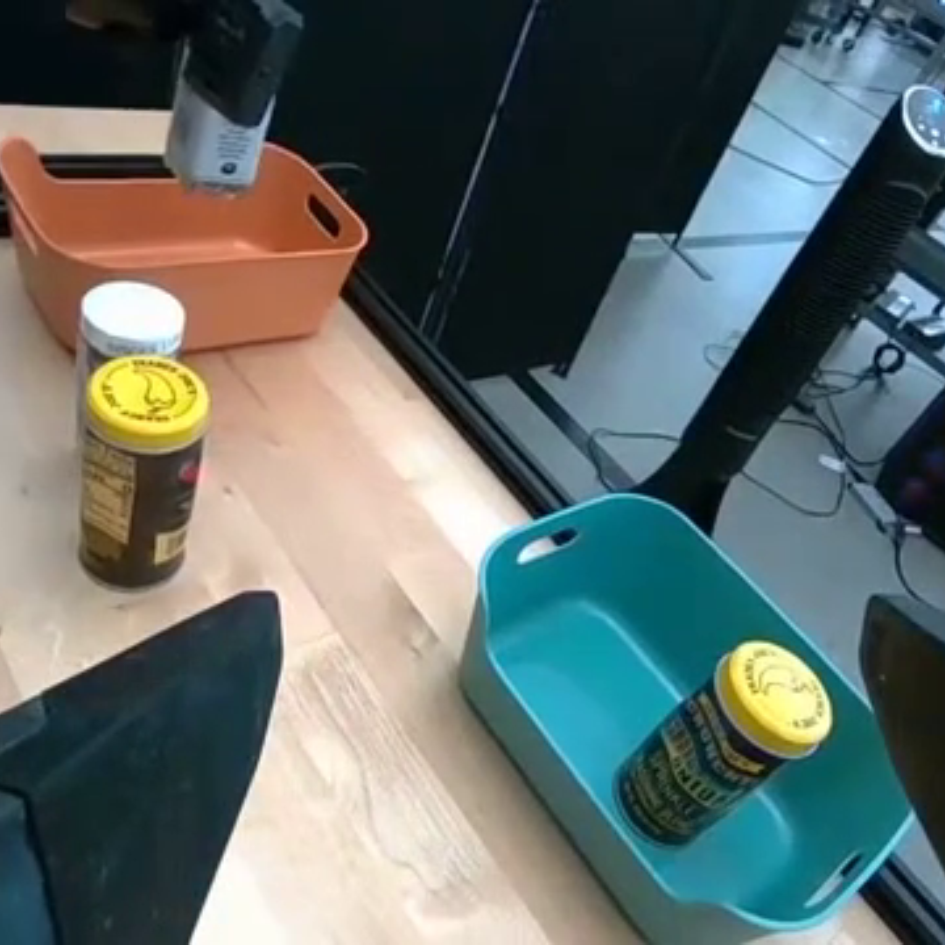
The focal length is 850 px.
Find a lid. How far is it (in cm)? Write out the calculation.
Position in the image: (150, 402)
Opposite edges: (90, 404), (208, 404)
Size in the image = 208 - 90 = 118 px
True size ≈ 4.6 cm
Depth = focal length × true size / size in the image = 850 × 4.6 / 118 = 33.1 cm
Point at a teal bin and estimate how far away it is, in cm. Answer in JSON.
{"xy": [618, 605], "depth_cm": 48.8}
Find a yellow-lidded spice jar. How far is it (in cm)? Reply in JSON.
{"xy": [752, 723], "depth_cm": 33.8}
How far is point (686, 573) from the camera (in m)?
0.462
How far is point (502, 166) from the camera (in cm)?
160.7
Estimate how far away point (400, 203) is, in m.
1.538
